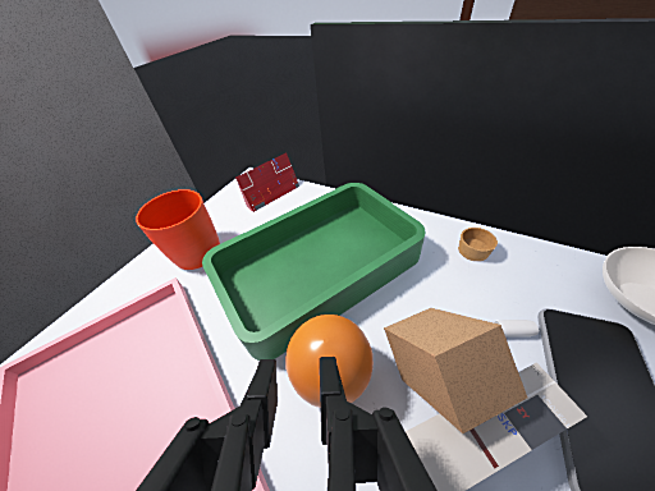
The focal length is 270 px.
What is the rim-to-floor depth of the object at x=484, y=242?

1.5 cm

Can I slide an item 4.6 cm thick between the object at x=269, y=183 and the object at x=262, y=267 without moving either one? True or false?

True

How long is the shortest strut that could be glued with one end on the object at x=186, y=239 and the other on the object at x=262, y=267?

2.3 cm

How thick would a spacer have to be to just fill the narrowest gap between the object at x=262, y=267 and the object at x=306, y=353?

0.8 cm

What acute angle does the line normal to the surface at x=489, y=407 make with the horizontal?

49 degrees

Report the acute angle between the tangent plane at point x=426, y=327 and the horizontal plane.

49 degrees

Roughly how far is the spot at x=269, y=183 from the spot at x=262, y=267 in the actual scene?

14.7 cm

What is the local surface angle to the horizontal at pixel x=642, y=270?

42 degrees

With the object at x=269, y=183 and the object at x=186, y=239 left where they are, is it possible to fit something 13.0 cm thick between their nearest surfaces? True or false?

False

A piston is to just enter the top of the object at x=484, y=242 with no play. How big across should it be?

3.3 cm

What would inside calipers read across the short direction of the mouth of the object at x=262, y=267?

11.2 cm

